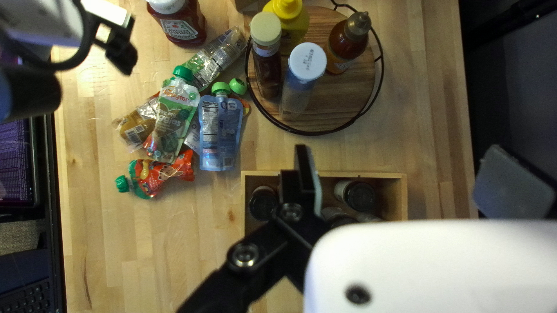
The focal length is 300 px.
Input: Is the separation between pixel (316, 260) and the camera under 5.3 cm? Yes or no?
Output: no
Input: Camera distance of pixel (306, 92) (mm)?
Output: ~379 mm
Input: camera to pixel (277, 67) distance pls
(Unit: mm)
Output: ~421 mm
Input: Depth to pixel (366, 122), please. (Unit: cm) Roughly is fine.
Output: ~57 cm
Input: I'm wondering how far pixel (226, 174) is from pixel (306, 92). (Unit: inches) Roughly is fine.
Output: ~10 in
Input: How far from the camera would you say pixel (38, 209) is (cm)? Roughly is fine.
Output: ~54 cm
